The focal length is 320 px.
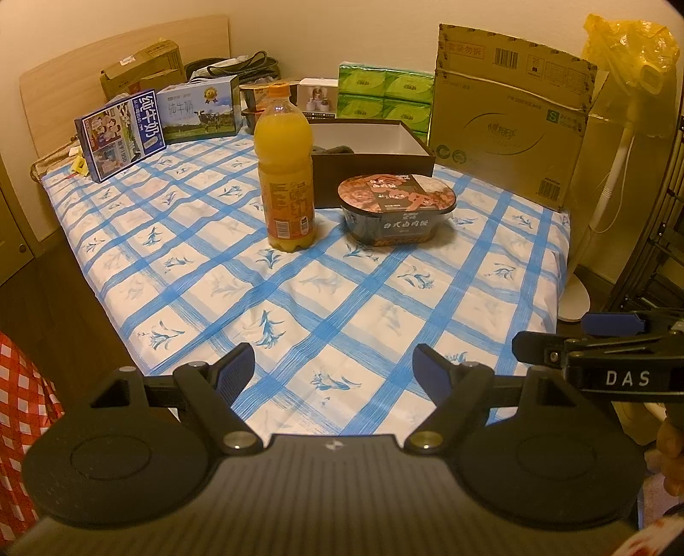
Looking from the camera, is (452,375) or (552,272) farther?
(552,272)

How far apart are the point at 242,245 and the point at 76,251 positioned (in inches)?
16.81

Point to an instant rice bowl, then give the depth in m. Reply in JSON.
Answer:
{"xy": [398, 208], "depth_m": 0.488}

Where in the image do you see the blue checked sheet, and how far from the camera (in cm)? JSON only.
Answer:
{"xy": [299, 299], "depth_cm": 45.8}

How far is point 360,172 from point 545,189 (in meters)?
0.488

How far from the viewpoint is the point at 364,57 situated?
126.8 cm

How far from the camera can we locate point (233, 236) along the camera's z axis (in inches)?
22.29

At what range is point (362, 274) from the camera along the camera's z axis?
1.643 feet

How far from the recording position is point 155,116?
2.810ft

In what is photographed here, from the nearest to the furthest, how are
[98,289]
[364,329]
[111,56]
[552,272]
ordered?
[364,329] < [98,289] < [552,272] < [111,56]

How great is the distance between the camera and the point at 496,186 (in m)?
0.742

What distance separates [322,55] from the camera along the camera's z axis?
1.370 m

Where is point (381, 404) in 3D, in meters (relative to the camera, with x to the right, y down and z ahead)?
(0.055, 0.152, 0.339)

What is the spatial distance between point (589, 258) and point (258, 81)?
5.848ft

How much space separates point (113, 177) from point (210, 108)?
38.8cm

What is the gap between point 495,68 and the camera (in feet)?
1.846

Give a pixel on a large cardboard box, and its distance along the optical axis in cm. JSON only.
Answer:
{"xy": [512, 111], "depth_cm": 59.9}

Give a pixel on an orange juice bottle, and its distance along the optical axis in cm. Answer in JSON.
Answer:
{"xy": [284, 170], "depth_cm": 44.7}

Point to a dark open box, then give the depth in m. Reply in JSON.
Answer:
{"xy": [375, 160], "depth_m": 0.571}

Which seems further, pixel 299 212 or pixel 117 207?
pixel 117 207

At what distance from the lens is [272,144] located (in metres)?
0.419

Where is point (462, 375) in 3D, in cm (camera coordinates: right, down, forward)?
(4.2, 3.4, 9.5)
